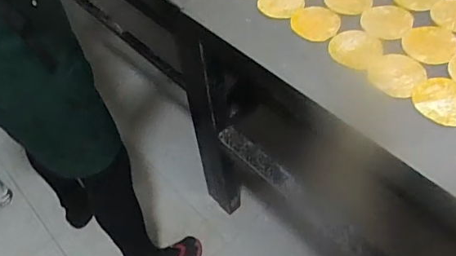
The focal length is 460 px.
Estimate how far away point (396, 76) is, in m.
0.678
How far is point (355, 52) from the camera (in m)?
0.716
